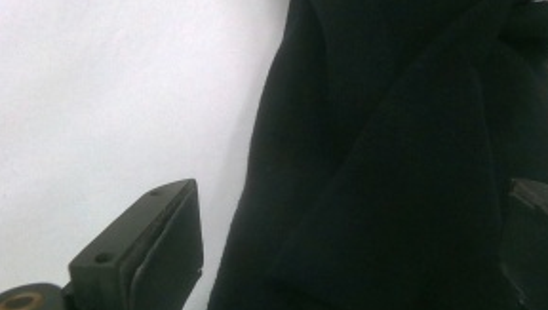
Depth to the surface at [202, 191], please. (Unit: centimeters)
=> Its depth is about 17.7cm.
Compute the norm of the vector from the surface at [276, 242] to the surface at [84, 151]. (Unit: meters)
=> They're about 0.087m apart.
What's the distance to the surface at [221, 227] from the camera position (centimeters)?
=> I'd say 17.2cm.
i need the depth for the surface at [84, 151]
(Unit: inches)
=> 6.9in from the camera.
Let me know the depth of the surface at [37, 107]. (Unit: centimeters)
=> That's 18.1cm.
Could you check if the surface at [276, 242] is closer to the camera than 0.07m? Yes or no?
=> no
